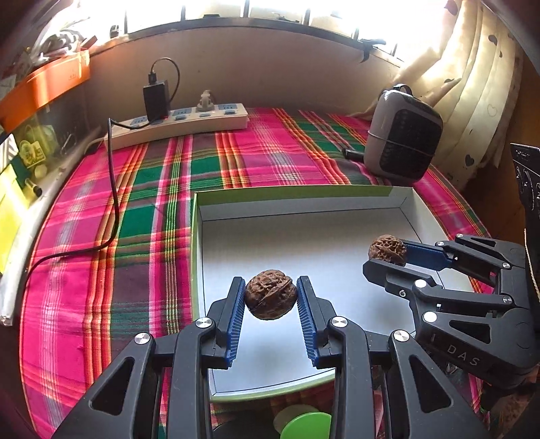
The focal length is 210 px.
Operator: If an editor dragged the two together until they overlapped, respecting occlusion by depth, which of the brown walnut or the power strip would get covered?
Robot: The power strip
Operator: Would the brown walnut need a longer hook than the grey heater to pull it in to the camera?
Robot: No
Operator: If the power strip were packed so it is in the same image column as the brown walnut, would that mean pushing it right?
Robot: Yes
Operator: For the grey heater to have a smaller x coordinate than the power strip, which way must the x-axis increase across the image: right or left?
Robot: Left
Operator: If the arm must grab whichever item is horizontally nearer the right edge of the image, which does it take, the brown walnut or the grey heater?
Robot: The grey heater
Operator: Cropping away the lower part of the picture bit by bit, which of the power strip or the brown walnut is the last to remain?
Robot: The power strip
